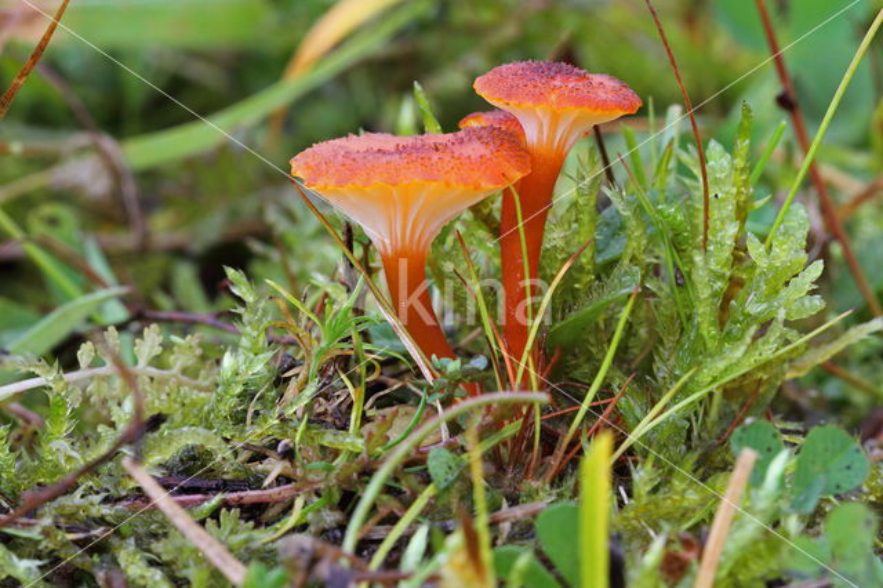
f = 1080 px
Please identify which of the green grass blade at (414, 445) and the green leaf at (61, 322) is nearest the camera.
The green grass blade

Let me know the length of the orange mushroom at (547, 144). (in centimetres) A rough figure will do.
3 cm

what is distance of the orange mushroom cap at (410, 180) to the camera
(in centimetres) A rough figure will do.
11 cm

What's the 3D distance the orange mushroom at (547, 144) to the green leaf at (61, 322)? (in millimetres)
85 mm

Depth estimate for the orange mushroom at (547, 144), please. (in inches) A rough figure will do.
5 in

